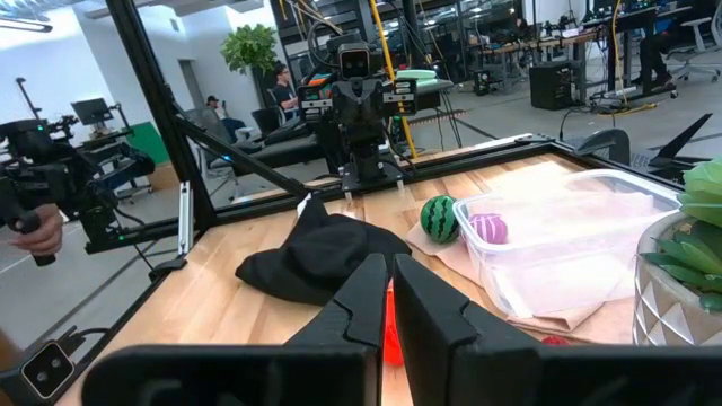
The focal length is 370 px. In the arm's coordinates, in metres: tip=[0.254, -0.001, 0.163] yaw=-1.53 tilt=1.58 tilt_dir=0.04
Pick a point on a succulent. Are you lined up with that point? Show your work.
Succulent: pixel (690, 255)
Spot straight below the gripper: below the image
Offset right in the image: about 0.126 m
Offset up in the image: about 0.045 m
Image right, in the arm's axes = (cos(yaw), sin(yaw)) = (cos(-1.53), sin(-1.53)) = (0.041, -0.999)
Image up, in the arm's axes = (-sin(yaw), cos(yaw)) = (0.999, 0.041)
Move = offset right * image right + offset up * image up = 0.126 * (0.041, -0.999) + 0.045 * (0.999, 0.041) = (0.050, -0.124) m
Target = tip + move = (0.254, -0.001) + (0.050, -0.124) = (0.304, -0.125) m
Length of the move = sqrt(0.050^2 + (-0.124)^2) = 0.134 m
Lined up (within 0.02 m)? 0.134 >= 0.02, so no
